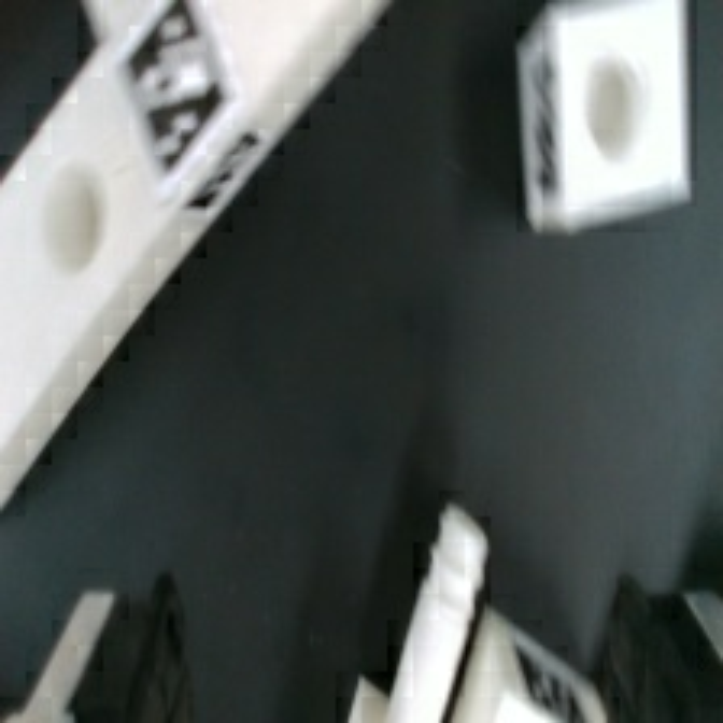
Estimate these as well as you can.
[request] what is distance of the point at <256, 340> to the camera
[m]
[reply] 0.161m
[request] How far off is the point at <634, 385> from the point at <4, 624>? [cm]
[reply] 21.1cm
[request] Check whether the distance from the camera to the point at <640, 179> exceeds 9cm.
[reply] yep
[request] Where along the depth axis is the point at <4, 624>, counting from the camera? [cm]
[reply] 17.2cm
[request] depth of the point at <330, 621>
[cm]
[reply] 16.8cm
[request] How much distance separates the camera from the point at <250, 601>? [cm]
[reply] 16.8cm
